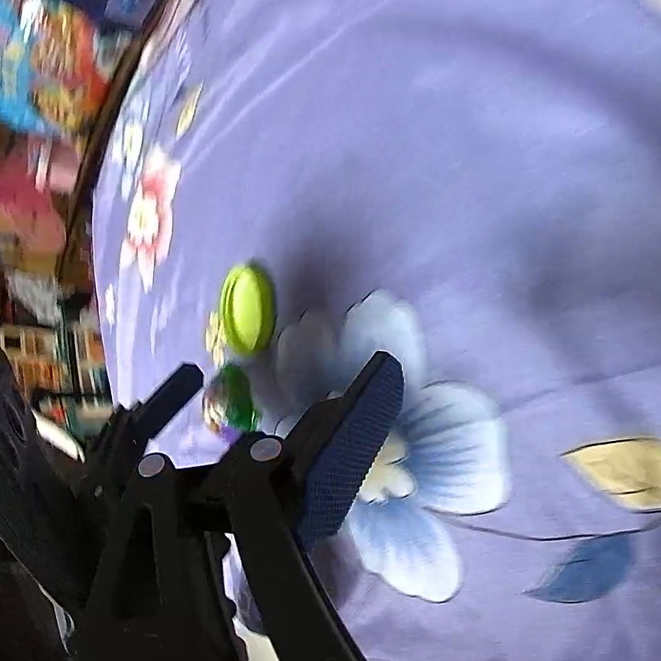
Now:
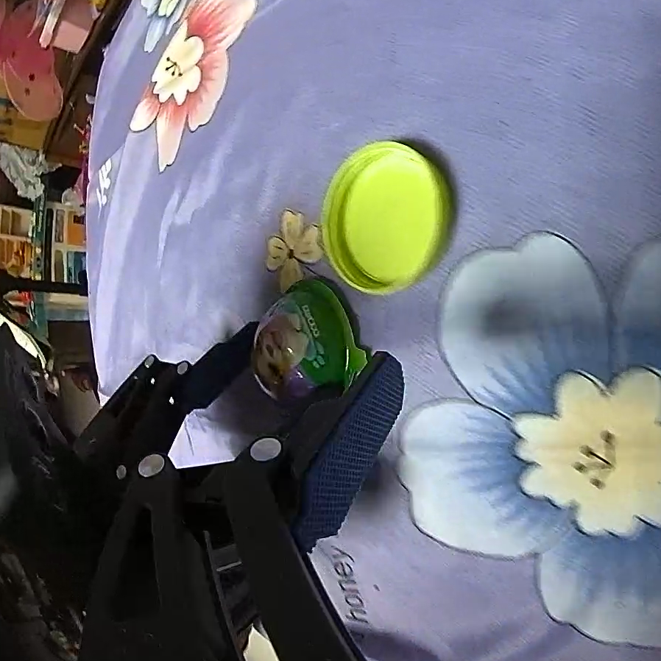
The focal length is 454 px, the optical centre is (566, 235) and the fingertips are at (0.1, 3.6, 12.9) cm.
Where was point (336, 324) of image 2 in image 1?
[242, 389]
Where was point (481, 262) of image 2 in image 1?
[287, 332]
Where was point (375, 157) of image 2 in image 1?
[241, 272]
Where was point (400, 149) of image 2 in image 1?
[251, 266]
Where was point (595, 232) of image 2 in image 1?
[330, 304]
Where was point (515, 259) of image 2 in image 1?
[300, 327]
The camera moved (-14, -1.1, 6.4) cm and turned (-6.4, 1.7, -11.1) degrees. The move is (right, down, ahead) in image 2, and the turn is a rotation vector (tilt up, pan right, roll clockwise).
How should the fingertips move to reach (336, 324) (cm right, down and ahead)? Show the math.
In image 1: (242, 389)
Lens distortion: too large to triangulate
Depth ≈ 16.0 cm
Right of the camera ≈ -9.1 cm
Down from the camera ≈ 3.5 cm
Offset = (right, down, depth) − fingertips = (-9.1, 3.5, 16.0) − (0.1, 3.6, 12.9) = (-9.2, -0.1, 3.1) cm
Is that point where the fingertips would close? no
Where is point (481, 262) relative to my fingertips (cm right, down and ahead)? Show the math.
In image 1: (287, 332)
Lens distortion: too large to triangulate
Depth ≈ 15.4 cm
Right of the camera = (x − centre x) × depth ÷ focal length = (481 − 566) × 15.4 ÷ 454 = -2.9 cm
Down from the camera = (y − centre y) × depth ÷ focal length = (262 − 235) × 15.4 ÷ 454 = 0.9 cm
Offset = (right, down, depth) − fingertips = (-2.9, 0.9, 15.4) − (0.1, 3.6, 12.9) = (-3.0, -2.7, 2.5) cm
Is that point where the fingertips would close? no
